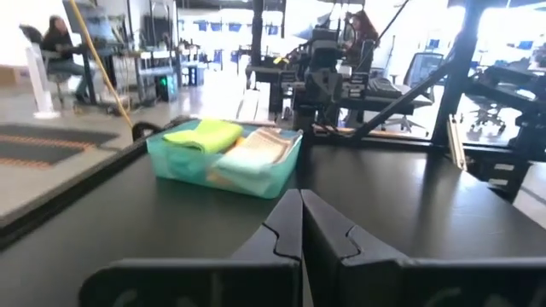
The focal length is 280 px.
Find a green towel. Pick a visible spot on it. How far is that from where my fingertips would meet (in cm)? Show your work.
Where the fingertips would meet: pixel (301, 204), depth ≈ 11.0 cm
Green towel: pixel (215, 135), depth ≈ 51.0 cm
Ahead = object depth - fingertip depth = 51.0 - 11.0 = 40.0 cm
Right of the fingertips ≈ -12.1 cm
Down from the fingertips ≈ -5.8 cm
Straight-line distance = √(ahead² + right² + down²) = √(40.0² + (-12.1)² + (-5.8)²) = 42.2 cm
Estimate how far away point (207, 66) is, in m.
4.51
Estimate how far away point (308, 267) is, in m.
0.09
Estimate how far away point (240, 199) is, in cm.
44.4
